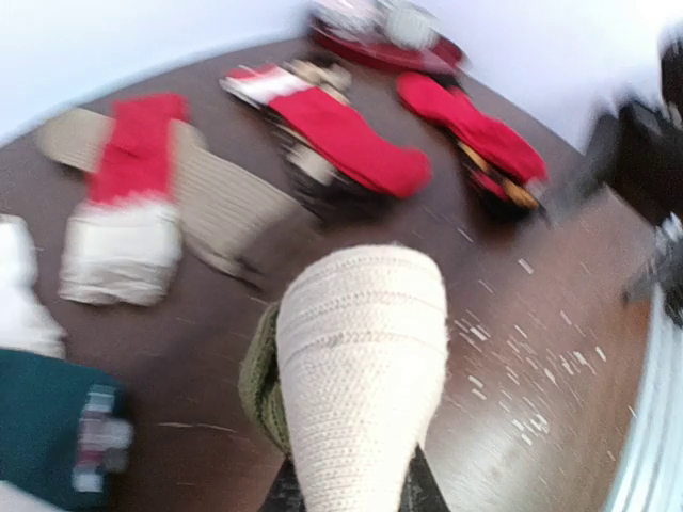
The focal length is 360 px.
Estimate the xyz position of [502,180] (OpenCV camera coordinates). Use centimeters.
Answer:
(17.3, -9.8, 37.8)

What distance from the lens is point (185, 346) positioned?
0.217 meters

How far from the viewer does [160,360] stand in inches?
8.16

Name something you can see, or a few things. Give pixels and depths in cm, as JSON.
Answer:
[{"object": "cream sock roll", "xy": [358, 351], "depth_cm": 7.8}]

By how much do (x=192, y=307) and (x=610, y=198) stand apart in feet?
1.933

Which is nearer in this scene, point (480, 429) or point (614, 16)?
point (480, 429)

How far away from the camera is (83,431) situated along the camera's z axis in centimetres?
15.2

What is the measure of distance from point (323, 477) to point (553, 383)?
26.5cm

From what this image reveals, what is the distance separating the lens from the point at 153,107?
0.338 metres

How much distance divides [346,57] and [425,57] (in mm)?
186

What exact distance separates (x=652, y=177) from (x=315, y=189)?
0.259 m

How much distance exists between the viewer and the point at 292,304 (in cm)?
9.2

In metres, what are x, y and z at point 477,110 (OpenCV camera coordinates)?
(0.184, -0.227, 0.468)

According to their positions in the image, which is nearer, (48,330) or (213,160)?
(48,330)

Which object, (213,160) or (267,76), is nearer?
(213,160)

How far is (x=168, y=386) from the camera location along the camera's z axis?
19.9cm

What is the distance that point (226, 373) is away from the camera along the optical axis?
0.213 meters

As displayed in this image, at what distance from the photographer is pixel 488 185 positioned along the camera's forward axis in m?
0.365
